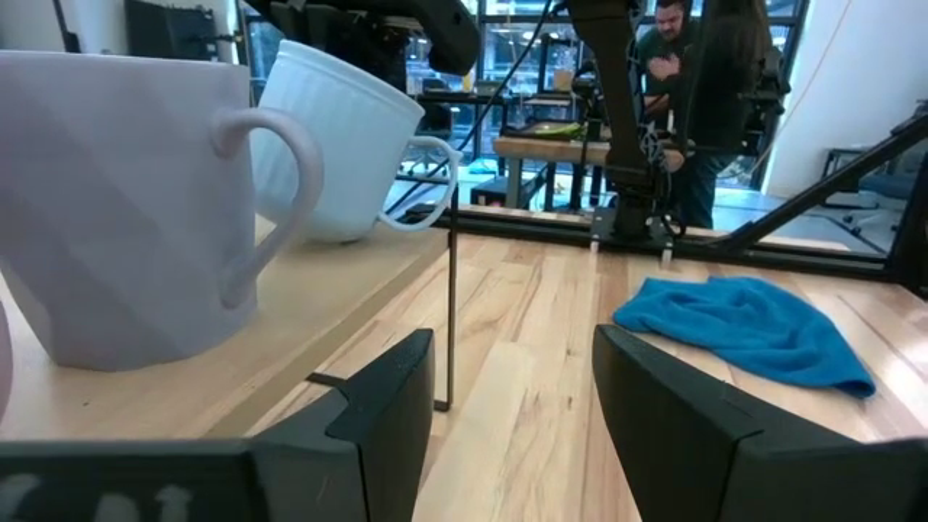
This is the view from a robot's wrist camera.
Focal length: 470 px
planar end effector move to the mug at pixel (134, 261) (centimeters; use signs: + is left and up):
[+11.5, +0.7]
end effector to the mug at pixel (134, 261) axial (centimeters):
4.0
